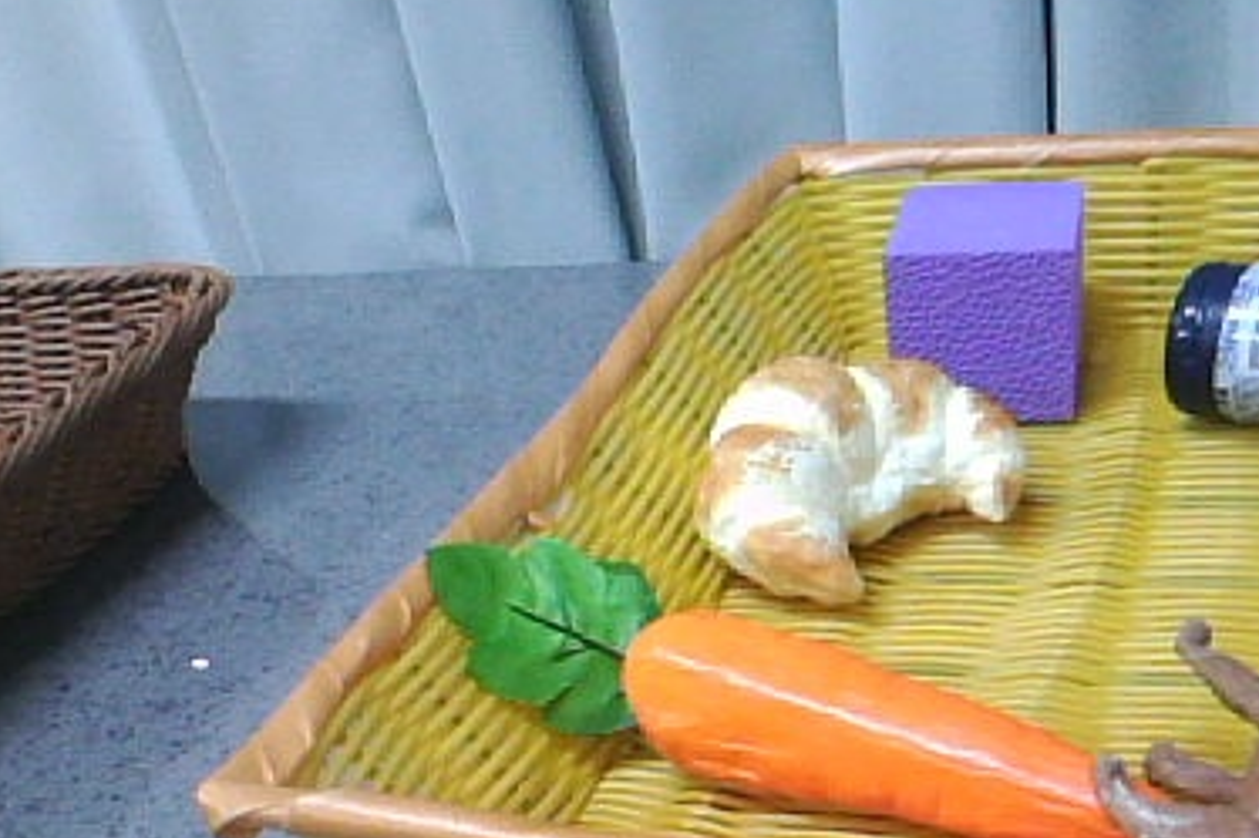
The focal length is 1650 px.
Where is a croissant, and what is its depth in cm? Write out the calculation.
Position in the image: (836, 452)
Endpoints: (705, 477), (1022, 487)
Span in pixels = √((1022 − 705)² + (487 − 477)²) = 317 px
Physical span ≈ 9.2 cm
Depth = focal length × physical span / span in pixels = 1650 × 9.2 / 317 = 47.9 cm
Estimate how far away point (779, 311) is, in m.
0.571
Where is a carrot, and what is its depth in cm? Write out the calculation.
Position in the image: (782, 715)
Endpoints: (623, 670), (1105, 808)
Span in pixels = √((1105 − 623)² + (808 − 670)²) = 501 px
Physical span ≈ 11.5 cm
Depth = focal length × physical span / span in pixels = 1650 × 11.5 / 501 = 37.9 cm
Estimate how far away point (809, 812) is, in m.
0.388
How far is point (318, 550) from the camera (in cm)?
56.6
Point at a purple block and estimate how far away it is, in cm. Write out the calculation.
Position in the image: (984, 257)
Endpoints: (887, 301), (1078, 301)
Span in pixels = 1078 − 887 = 191 px
Physical span ≈ 5.9 cm
Depth = focal length × physical span / span in pixels = 1650 × 5.9 / 191 = 51.0 cm
